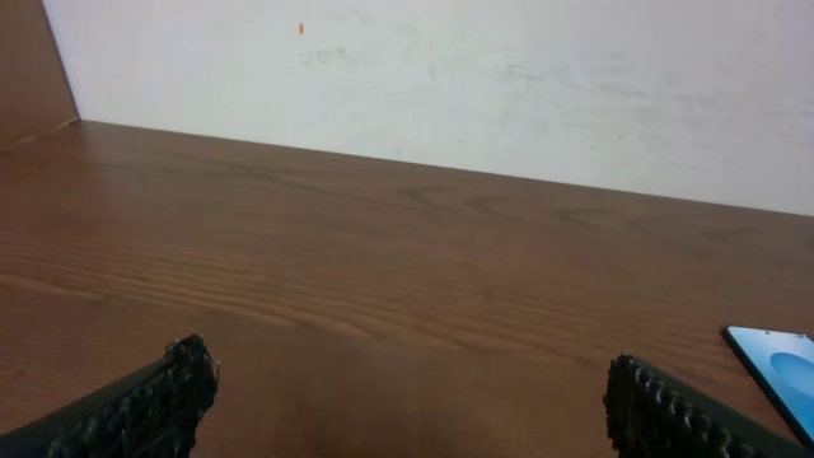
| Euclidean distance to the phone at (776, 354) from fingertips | 40 centimeters |
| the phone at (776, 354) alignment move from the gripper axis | 30 centimeters to the right, 17 centimeters down |
